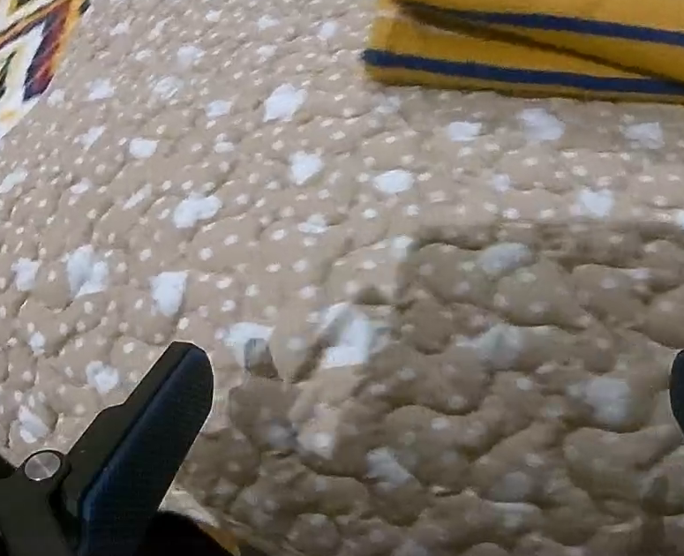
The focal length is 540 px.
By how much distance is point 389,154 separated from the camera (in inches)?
6.83

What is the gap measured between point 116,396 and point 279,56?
148mm

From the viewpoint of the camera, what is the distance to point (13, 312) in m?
0.170

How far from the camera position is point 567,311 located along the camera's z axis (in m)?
0.136

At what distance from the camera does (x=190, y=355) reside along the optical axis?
0.112 metres

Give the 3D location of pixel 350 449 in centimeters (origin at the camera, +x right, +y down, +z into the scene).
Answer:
(0.1, 4.5, 13.6)

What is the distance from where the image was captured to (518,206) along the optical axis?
0.509 feet

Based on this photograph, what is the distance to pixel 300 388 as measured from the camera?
0.142m

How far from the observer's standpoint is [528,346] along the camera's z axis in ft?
0.443

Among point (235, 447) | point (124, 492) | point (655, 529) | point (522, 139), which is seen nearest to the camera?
point (124, 492)

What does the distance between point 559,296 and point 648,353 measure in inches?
1.16

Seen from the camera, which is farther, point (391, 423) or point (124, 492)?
point (391, 423)

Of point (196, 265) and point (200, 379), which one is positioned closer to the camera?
point (200, 379)

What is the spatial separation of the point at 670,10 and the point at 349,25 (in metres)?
0.135

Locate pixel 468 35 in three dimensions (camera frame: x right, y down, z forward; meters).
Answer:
(0.043, -0.085, 0.174)

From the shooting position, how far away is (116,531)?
7.6 cm

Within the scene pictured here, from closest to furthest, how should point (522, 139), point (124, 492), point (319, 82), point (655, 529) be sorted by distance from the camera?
point (124, 492) → point (655, 529) → point (522, 139) → point (319, 82)

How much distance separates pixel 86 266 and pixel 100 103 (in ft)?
0.277

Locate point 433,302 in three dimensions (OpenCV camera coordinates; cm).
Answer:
(2.4, 0.7, 14.5)

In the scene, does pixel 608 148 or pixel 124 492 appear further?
pixel 608 148

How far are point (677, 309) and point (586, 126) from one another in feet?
0.241

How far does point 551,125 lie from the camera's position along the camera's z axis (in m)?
0.170

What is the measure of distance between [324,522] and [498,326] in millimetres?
71
